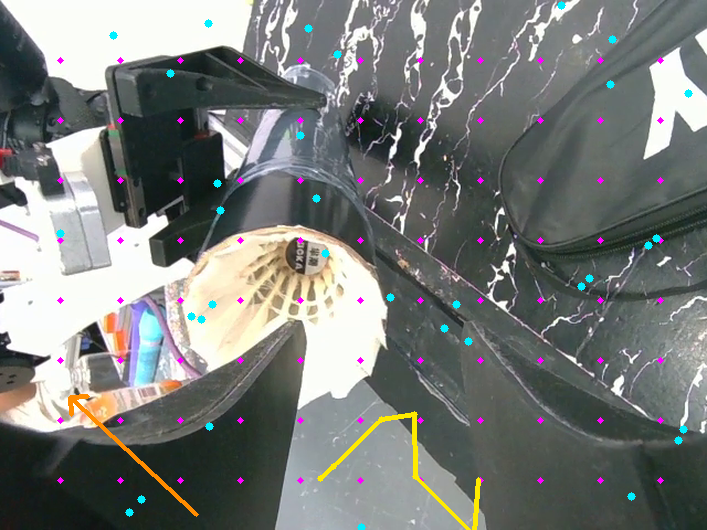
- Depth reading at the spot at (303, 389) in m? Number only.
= 0.167
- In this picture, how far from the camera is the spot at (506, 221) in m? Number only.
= 0.365
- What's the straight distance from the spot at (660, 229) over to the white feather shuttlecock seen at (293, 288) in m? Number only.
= 0.229
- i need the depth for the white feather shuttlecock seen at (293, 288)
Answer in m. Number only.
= 0.171
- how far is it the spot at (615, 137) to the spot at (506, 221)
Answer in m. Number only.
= 0.101
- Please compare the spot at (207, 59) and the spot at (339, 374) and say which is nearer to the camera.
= spot at (339, 374)
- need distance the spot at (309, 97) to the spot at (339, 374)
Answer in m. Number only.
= 0.206
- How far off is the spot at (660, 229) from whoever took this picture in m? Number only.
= 0.271
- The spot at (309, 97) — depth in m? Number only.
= 0.311
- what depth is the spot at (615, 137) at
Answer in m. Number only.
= 0.288
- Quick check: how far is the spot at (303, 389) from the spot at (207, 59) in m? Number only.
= 0.235
